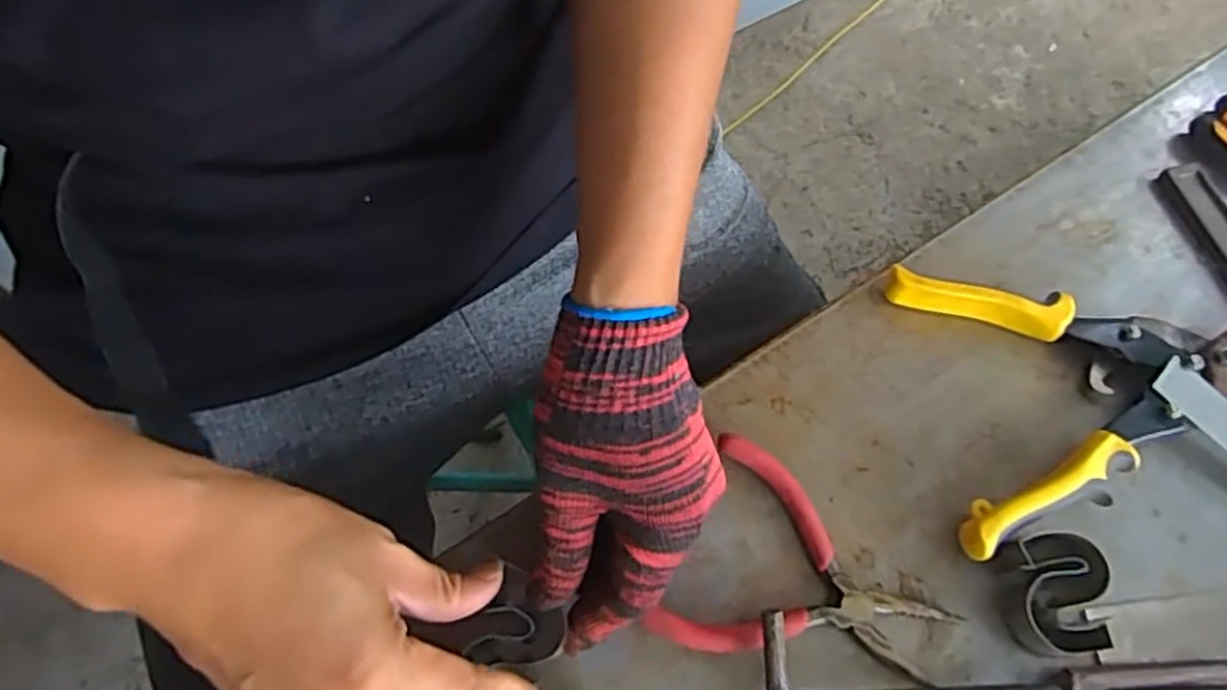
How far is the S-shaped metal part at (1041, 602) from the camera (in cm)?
37.7
